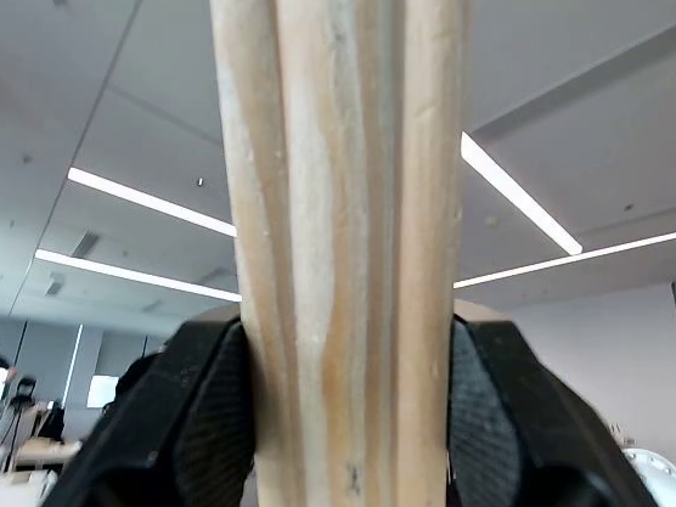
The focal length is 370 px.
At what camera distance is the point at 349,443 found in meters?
0.074

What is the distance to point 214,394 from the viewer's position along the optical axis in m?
0.061

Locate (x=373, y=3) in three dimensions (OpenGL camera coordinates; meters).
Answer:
(0.006, 0.042, -0.066)

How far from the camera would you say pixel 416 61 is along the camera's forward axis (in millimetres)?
69

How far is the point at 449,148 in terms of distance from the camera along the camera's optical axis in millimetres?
70

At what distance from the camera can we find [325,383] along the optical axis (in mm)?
72

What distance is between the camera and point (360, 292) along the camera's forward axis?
6.9 cm

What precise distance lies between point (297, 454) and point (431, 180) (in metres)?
0.062

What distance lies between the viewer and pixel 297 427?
0.243 feet

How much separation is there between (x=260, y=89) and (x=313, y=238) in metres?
0.028

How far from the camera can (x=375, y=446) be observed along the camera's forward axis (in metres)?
0.074

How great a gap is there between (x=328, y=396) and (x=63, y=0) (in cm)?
231.1

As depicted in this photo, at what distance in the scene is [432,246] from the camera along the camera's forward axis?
0.070 metres

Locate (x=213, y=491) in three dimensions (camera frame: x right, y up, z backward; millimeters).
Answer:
(-21, -40, -60)

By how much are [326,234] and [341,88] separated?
1.01 inches

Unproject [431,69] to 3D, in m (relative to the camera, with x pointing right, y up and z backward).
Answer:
(0.017, 0.033, -0.069)

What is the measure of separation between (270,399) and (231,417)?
10 mm

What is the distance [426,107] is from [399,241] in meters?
0.025
